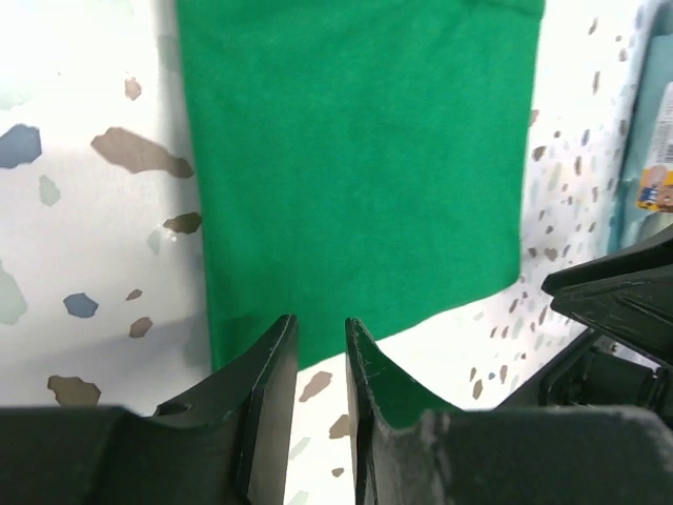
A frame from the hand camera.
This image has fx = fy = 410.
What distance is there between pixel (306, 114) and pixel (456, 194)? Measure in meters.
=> About 0.111 m.
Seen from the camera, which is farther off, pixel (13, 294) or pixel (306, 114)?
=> Pixel (306, 114).
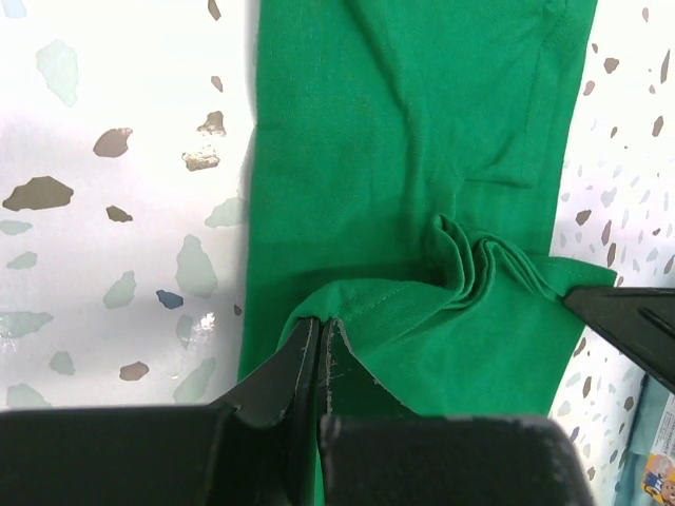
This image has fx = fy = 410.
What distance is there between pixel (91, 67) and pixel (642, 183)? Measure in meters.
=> About 0.392 m.
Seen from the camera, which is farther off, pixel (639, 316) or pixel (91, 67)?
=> Pixel (639, 316).
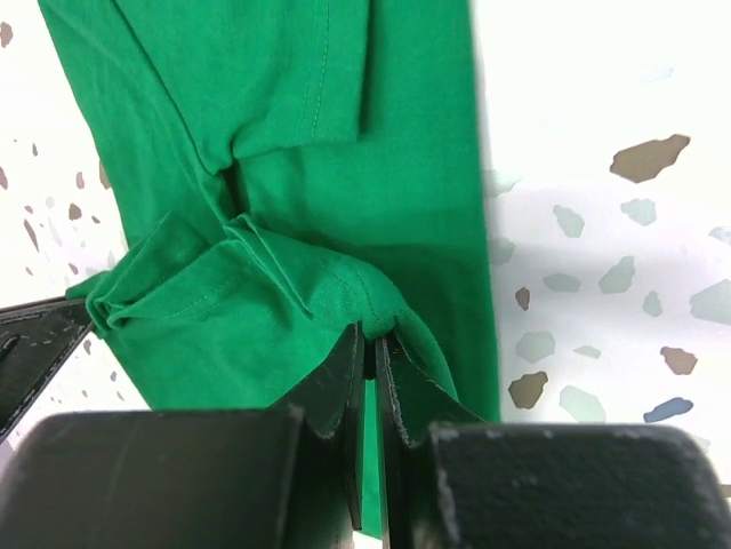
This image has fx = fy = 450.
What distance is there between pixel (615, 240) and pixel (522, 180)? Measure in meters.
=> About 0.034 m.
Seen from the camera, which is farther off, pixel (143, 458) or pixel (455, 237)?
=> Pixel (455, 237).
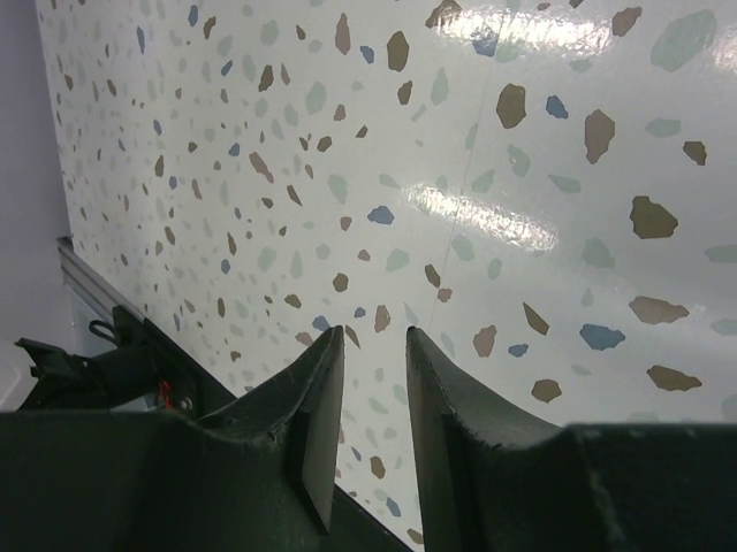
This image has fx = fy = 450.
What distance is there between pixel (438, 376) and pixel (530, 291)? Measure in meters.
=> About 0.138 m.
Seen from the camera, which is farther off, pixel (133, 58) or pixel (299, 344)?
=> Pixel (133, 58).
